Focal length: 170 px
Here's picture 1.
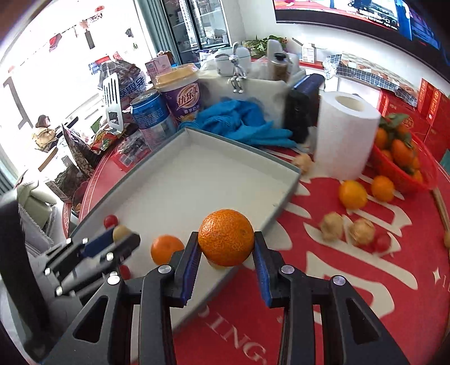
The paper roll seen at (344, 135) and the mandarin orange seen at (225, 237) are 0.167 metres apart.
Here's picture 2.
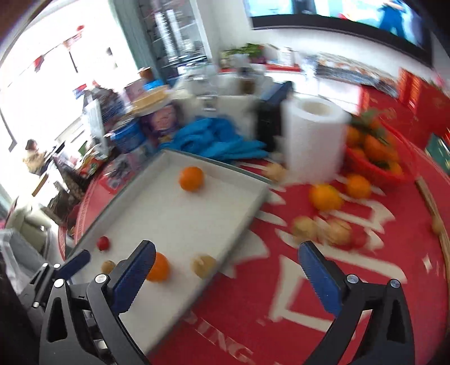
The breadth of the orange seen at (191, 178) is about 0.036 metres.
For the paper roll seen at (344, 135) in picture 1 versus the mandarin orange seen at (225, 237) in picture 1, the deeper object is the paper roll.
